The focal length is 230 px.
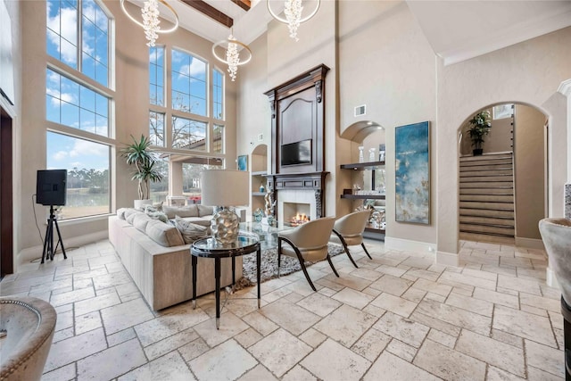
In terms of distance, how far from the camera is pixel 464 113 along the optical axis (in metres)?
3.48

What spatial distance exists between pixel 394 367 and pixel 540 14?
163 inches

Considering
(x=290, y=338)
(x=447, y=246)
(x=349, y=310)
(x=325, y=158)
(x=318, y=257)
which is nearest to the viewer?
(x=290, y=338)

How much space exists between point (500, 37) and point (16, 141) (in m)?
6.91

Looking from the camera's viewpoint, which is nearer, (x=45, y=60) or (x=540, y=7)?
(x=540, y=7)

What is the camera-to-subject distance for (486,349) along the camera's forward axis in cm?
174

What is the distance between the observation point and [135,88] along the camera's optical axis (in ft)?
21.6

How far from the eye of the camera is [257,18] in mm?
7320

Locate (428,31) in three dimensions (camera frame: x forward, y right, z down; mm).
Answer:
(3189, 1944, -2156)

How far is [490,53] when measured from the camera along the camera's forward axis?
3.27m

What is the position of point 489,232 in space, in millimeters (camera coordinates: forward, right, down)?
(5121, 4444, 914)

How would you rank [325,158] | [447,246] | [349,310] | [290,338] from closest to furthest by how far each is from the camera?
[290,338] → [349,310] → [447,246] → [325,158]

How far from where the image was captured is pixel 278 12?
22.1 feet

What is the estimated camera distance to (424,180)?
13.5 ft

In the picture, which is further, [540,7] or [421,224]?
[421,224]

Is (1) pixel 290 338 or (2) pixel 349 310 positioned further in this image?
(2) pixel 349 310

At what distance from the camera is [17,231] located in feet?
11.5

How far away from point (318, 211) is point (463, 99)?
3379 mm

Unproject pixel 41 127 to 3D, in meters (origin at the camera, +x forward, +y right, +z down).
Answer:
(4.20, -4.37, -1.13)

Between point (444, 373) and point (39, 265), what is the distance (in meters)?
5.23

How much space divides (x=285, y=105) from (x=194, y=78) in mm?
3826

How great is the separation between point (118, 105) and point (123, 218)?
373cm

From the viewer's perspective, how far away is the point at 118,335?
1.91 metres
